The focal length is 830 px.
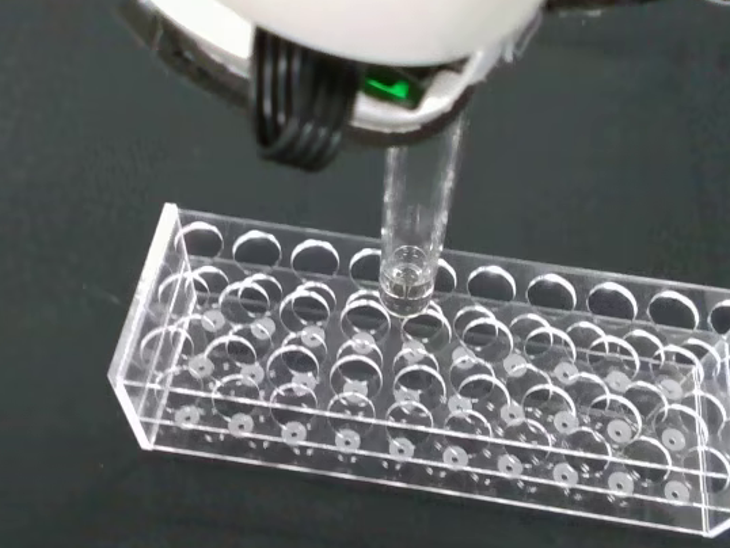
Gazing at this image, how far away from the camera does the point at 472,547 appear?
1.133ft

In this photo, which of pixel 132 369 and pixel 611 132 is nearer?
pixel 132 369

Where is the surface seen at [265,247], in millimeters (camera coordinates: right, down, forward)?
(-48, -13, 398)

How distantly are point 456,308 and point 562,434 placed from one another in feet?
0.244

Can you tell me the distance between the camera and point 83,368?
0.375 metres

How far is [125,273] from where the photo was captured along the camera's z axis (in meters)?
0.403

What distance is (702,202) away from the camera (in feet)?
1.465

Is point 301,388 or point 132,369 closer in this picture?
point 132,369

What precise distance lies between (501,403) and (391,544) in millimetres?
80

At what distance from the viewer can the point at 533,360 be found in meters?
0.387

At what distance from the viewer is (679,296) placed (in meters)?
0.371

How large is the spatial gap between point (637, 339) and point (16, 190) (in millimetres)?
316

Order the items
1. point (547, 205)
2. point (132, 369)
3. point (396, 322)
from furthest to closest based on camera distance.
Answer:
point (547, 205), point (396, 322), point (132, 369)

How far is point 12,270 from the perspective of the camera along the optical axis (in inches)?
15.73

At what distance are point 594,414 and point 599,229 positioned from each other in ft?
0.345

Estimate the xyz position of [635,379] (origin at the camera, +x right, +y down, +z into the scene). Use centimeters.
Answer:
(12.4, 4.9, 38.6)

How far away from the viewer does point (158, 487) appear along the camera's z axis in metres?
0.350
